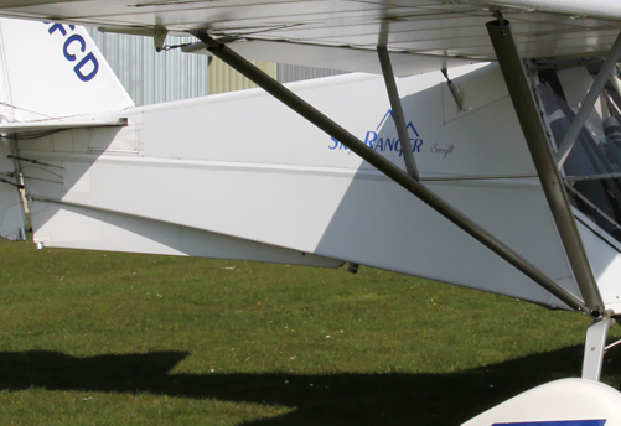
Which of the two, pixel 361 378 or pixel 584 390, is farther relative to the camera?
pixel 361 378

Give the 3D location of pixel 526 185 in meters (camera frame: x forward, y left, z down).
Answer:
(7.39, -1.20, -0.15)

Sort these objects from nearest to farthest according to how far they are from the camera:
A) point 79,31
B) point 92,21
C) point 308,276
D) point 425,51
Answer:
1. point 92,21
2. point 425,51
3. point 79,31
4. point 308,276

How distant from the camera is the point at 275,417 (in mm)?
8466

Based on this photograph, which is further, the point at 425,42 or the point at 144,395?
the point at 144,395

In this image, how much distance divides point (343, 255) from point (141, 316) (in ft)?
15.3

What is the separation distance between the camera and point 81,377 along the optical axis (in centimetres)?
988

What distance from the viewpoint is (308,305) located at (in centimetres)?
1299

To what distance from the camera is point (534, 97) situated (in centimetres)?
696

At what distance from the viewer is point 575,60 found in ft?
24.2

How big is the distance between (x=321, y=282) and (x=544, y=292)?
715 cm

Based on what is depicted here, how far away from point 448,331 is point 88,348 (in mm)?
2940

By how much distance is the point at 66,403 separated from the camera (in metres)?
9.01

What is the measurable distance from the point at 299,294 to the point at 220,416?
515 cm

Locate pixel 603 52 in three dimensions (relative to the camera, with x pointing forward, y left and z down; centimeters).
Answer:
(720, -159, -88)

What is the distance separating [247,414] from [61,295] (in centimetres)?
574

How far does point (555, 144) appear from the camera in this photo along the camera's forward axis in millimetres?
7358

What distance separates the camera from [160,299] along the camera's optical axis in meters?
13.6

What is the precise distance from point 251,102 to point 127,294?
19.2 feet

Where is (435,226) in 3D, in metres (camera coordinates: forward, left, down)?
(7.81, -0.73, 0.08)

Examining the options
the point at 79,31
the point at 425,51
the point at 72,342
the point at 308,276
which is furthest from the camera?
the point at 308,276

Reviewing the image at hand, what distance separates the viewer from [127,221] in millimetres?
8938
